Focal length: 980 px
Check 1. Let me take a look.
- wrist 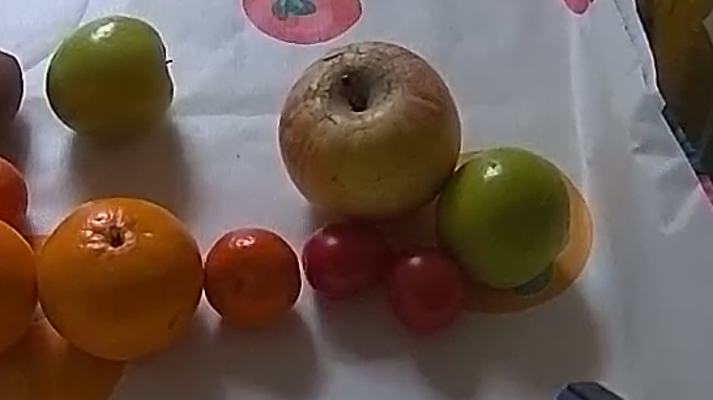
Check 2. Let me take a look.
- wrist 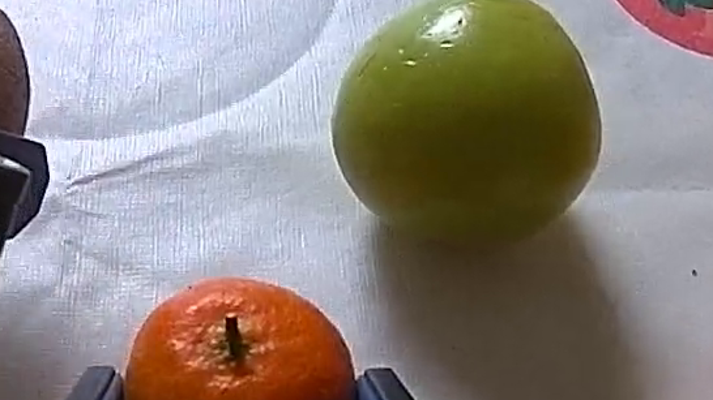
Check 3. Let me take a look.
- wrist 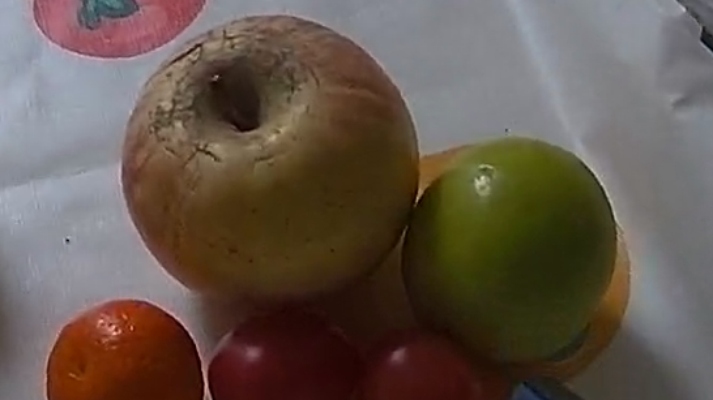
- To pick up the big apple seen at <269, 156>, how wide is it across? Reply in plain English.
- From the image, the width of the big apple seen at <269, 156> is estimated at 7.0 cm.
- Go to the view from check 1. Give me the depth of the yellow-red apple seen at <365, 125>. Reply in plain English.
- The estimated depth of the yellow-red apple seen at <365, 125> from the camera is 36.2 cm.
